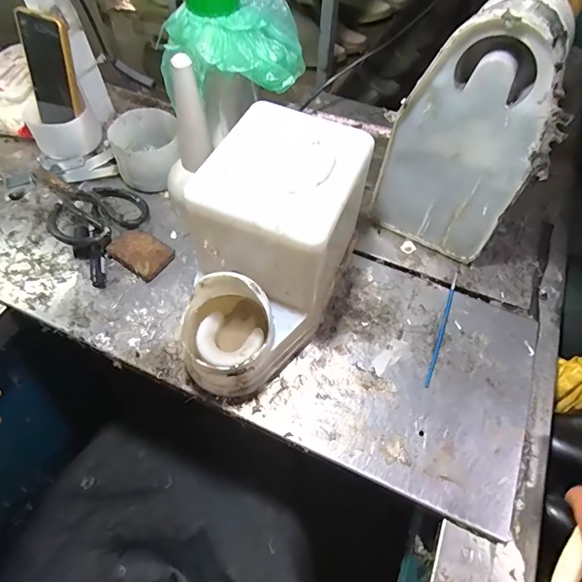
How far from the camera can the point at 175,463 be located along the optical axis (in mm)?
573

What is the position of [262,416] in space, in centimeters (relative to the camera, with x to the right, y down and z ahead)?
(-2.8, 12.3, 39.2)

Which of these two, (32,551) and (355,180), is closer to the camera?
(355,180)

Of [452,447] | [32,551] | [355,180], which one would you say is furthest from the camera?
[32,551]

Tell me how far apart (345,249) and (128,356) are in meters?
0.266

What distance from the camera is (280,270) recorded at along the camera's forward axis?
36.3 centimetres

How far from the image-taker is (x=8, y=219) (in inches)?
20.24

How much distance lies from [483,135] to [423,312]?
193 millimetres

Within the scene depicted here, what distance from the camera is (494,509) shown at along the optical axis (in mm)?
359

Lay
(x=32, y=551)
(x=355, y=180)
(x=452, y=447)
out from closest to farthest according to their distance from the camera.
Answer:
(x=355, y=180) < (x=452, y=447) < (x=32, y=551)

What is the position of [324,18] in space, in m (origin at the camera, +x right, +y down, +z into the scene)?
(0.059, -0.485, 0.713)

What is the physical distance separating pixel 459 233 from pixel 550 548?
320 millimetres

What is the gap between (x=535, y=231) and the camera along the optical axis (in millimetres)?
526

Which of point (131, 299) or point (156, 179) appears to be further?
point (156, 179)

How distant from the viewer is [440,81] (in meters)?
0.366

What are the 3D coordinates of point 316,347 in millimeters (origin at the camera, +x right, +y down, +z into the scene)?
(27, 61, 434)

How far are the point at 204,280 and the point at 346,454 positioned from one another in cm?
21.2

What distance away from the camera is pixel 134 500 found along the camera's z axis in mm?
507

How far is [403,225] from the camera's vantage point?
50.8 cm

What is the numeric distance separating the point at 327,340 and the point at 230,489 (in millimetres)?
275

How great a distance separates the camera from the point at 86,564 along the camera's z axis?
1.350 ft

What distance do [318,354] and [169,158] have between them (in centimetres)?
30.7
